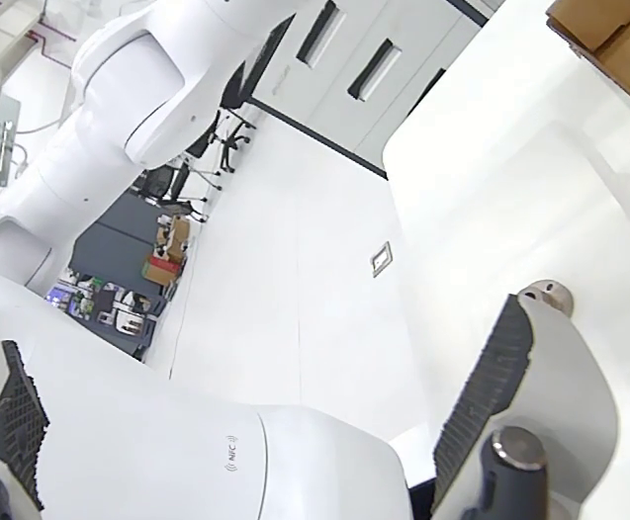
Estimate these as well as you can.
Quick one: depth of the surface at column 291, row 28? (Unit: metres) 0.897m
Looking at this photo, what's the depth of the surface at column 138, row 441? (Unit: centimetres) 40.6cm
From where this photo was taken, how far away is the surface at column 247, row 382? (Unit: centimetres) 287.0cm
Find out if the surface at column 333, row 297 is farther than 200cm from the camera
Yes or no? yes
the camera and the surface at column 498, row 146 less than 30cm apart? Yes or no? no
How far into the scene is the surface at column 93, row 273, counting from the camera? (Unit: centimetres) 447.2cm
